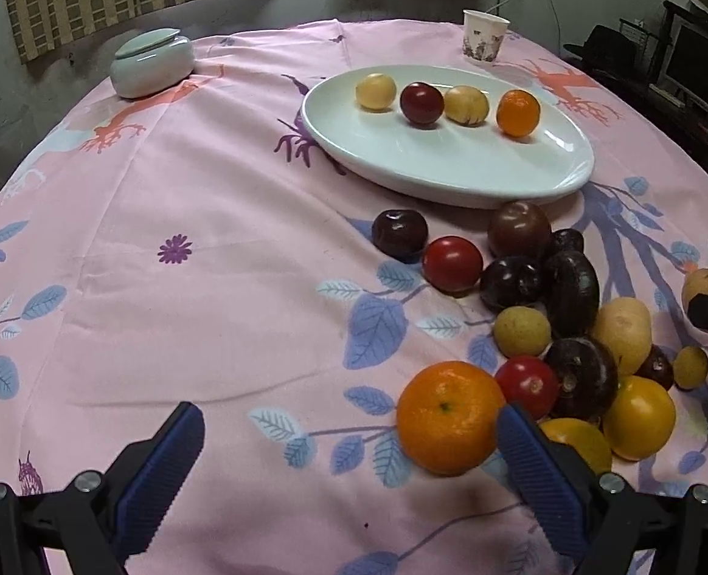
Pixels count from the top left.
farther from viewpoint the big orange at pixel x=449, y=424 vs the lidded pale green pot at pixel x=153, y=62 ... The lidded pale green pot
sensor-to-pink flowered cloth at pixel x=202, y=278 distance ... 0.211 meters
the point at x=64, y=377 depth (from camera) ... 0.163 meters
the paper cup at pixel x=483, y=34 depth from viewpoint ... 0.435 meters
lens-to-point at x=333, y=524 distance ... 0.125 meters
